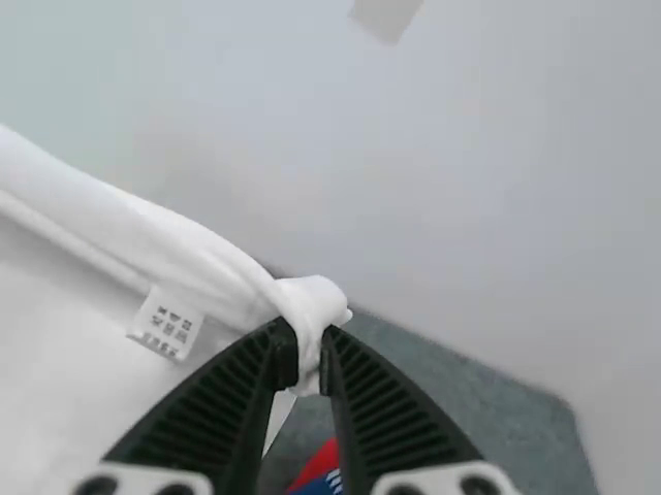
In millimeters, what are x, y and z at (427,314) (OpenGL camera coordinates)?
(121, -93, -656)

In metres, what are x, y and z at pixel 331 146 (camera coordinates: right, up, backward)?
(-0.012, 0.117, -0.536)

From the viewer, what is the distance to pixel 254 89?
0.51 m

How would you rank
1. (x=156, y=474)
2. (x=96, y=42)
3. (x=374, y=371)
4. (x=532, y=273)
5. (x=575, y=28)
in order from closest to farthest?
(x=156, y=474)
(x=374, y=371)
(x=575, y=28)
(x=96, y=42)
(x=532, y=273)

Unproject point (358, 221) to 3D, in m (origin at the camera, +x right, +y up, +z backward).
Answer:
(0.022, 0.034, -0.587)

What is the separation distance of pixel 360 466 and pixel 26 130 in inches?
25.93

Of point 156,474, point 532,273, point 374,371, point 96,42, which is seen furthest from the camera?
point 532,273

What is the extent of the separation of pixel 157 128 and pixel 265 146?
0.13m

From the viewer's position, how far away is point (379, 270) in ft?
2.05

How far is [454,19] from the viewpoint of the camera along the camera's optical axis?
44.9cm

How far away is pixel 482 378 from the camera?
650mm

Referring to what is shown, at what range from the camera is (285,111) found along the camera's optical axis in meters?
0.52

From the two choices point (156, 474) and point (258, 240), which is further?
point (258, 240)

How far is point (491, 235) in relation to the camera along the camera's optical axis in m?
0.57

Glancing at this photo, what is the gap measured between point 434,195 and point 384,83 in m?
0.14

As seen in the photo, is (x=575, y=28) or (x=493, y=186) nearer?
(x=575, y=28)

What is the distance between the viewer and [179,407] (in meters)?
0.09

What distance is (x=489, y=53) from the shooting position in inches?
18.19

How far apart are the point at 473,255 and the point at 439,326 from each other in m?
0.13

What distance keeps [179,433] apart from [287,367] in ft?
0.12

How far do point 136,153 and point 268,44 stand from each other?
0.728 ft

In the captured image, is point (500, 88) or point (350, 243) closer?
point (500, 88)

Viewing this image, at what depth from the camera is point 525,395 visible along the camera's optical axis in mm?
667
